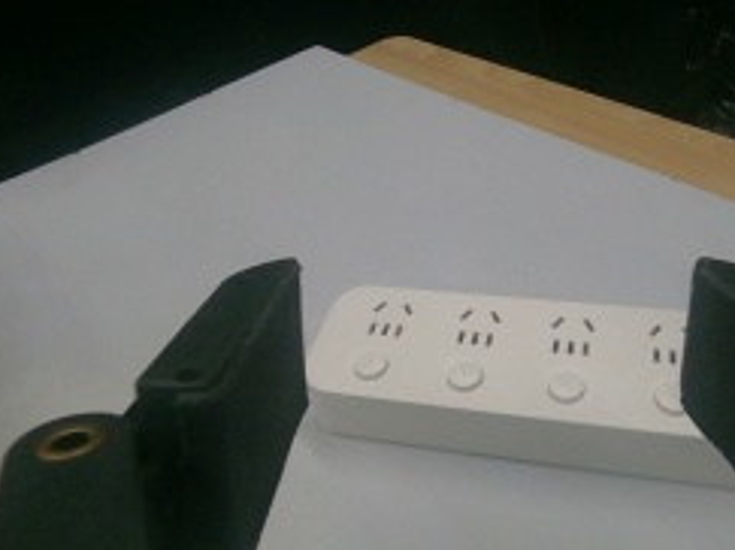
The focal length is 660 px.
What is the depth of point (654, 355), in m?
0.276
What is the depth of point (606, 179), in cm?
42.8
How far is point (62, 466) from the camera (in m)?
0.060
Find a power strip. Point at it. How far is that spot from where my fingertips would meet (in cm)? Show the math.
Where the fingertips would meet: at (477, 300), depth ≈ 11.2 cm
Power strip: at (530, 379), depth ≈ 27.2 cm
Ahead = object depth − fingertip depth = 27.2 − 11.2 = 16.0 cm
Right of the fingertips ≈ 3.5 cm
Down from the fingertips ≈ 4.2 cm
Straight-line distance = √(ahead² + right² + down²) = √(16.0² + 3.5² + 4.2²) = 16.9 cm
